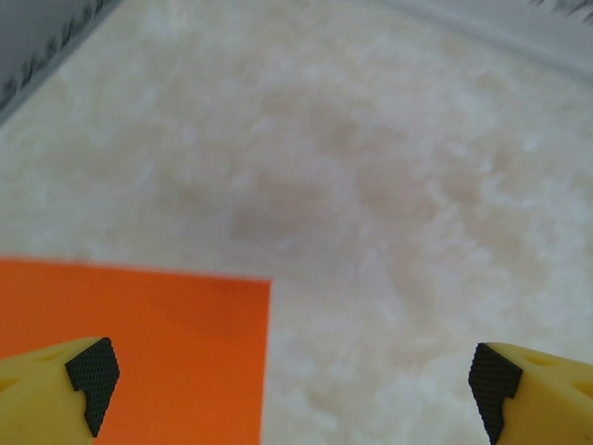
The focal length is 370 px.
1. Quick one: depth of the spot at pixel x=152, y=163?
27.7 centimeters
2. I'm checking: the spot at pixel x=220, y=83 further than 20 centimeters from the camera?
yep
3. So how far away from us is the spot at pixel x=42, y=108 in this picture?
28.4 centimeters
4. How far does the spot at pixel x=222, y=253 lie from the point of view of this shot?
25.5 centimeters
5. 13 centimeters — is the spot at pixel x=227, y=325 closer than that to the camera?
nope
